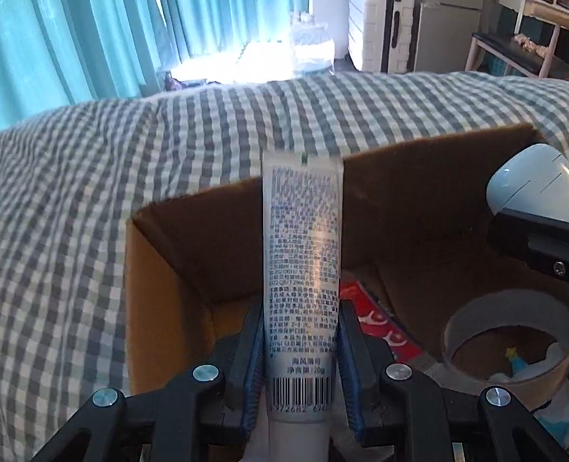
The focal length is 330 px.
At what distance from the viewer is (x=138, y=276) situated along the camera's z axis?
0.387 feet

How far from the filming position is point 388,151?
0.136 metres

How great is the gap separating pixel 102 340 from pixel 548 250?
252 mm

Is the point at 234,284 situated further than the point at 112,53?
No

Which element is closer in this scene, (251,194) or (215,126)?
(251,194)

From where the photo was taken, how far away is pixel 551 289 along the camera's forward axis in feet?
0.497

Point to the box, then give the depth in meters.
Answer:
[426, 174], 0.153 meters

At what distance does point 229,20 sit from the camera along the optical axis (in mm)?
1791

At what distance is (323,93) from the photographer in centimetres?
34.4

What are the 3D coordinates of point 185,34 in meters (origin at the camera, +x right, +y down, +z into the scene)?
(-0.646, -1.250, 1.810)

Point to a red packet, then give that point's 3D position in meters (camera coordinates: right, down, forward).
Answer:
(380, 321), at (0.042, 0.040, 0.141)

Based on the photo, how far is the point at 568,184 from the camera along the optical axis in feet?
0.323

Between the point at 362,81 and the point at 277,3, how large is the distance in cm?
187.0

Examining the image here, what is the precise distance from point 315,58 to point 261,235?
144.2 centimetres

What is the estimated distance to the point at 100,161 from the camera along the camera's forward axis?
0.315 m

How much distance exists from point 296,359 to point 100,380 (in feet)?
0.519

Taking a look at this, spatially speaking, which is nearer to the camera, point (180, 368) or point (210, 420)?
point (210, 420)

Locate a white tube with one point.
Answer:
(302, 267)

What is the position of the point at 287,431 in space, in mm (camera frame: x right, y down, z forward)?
(0, 65, 94)

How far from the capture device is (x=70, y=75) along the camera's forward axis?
0.850 metres
